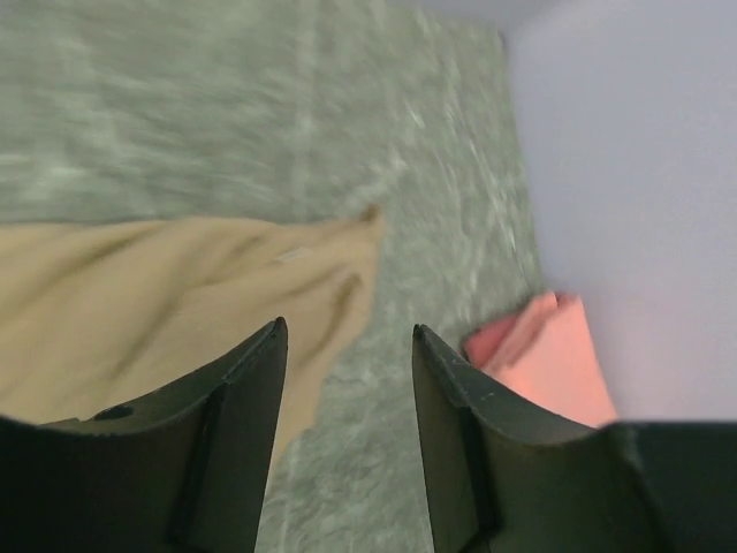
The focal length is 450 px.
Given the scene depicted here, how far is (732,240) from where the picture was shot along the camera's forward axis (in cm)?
51.5

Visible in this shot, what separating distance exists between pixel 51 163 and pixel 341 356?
282mm

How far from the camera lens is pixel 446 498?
8.6 cm

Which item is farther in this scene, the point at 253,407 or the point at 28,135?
the point at 28,135

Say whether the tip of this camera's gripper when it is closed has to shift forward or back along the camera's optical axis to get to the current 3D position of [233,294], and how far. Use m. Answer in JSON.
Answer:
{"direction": "forward", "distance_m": 0.218}

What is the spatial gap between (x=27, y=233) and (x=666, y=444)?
14.41 inches

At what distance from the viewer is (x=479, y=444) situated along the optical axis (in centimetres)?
6.5

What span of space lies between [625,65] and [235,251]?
54.3 cm

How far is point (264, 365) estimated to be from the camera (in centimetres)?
11.5

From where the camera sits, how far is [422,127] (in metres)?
0.539

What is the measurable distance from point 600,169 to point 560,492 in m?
0.667

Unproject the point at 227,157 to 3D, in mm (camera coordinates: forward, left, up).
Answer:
(387, 120, 105)

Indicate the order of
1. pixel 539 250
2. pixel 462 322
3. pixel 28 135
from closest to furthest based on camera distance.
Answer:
pixel 28 135 < pixel 462 322 < pixel 539 250

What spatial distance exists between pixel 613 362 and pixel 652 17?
448 millimetres

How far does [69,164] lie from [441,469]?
1.118 feet

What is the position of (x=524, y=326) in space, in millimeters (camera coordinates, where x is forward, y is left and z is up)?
(554, -194, -58)

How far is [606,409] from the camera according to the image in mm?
596

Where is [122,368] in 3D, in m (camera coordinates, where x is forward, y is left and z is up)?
(0.307, 0.168, -0.061)

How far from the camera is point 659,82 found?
544mm

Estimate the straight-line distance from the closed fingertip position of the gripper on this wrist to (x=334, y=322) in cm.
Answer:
29.2

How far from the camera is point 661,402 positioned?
60.3cm

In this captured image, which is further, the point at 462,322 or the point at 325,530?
the point at 462,322

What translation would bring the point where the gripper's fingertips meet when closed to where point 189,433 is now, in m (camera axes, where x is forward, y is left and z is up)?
(-0.080, 0.022, -0.006)

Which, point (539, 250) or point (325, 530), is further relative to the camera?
point (539, 250)

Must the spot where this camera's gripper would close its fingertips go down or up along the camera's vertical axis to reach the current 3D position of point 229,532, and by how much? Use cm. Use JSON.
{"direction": "down", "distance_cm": 3.4}

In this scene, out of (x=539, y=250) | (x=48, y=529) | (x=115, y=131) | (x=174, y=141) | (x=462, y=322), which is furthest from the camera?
(x=539, y=250)

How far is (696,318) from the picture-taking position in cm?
55.6
